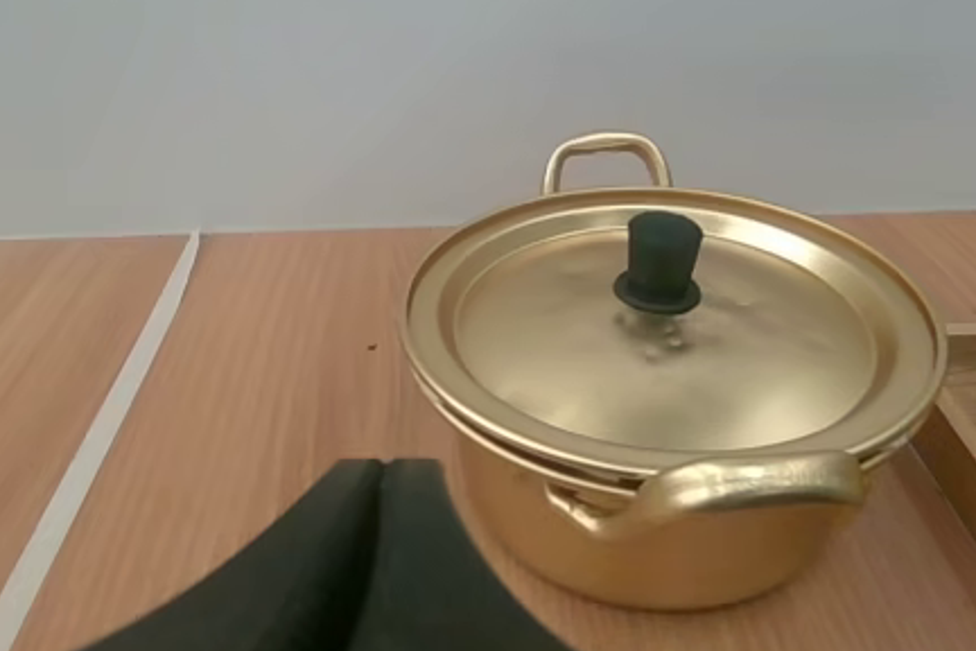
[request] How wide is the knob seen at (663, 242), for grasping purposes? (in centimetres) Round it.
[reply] Approx. 2 centimetres.
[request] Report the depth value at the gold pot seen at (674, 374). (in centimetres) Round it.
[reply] Approx. 25 centimetres.
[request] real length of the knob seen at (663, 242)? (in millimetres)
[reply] Approx. 32 millimetres.
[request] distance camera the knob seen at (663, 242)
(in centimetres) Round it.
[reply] Approx. 27 centimetres.
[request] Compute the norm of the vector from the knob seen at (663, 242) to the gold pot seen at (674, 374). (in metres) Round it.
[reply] Approx. 0.04 metres.
